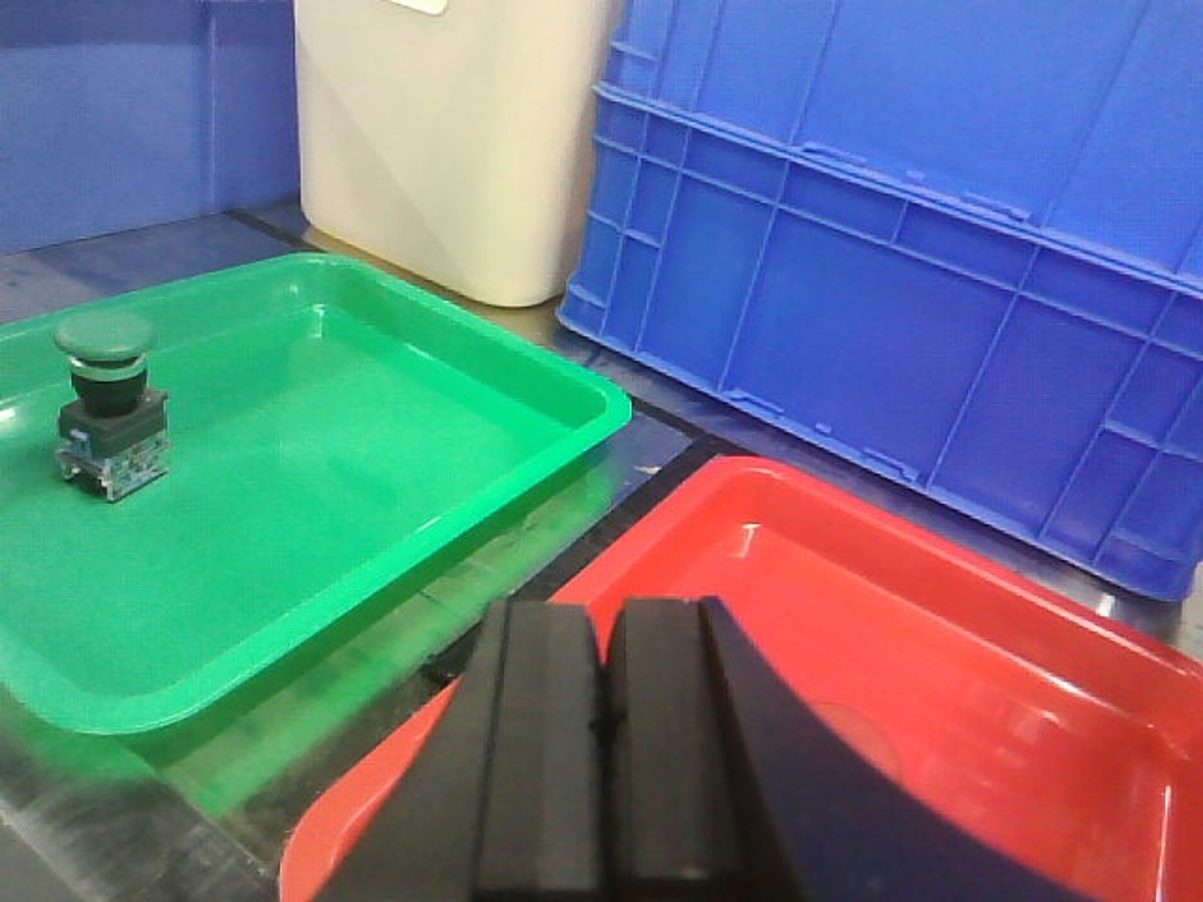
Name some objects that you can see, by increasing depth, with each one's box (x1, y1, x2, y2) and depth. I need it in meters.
1. green push button: [55, 310, 156, 365], 0.382 m
2. red plastic tray: [280, 459, 1203, 902], 0.399 m
3. blue plastic crate: [605, 0, 1203, 288], 0.451 m
4. blue plastic crate: [560, 88, 1203, 599], 0.495 m
5. green plastic tray: [0, 254, 630, 733], 0.501 m
6. beige plastic container: [295, 0, 620, 306], 0.617 m
7. blue plastic crate: [0, 0, 299, 254], 0.623 m

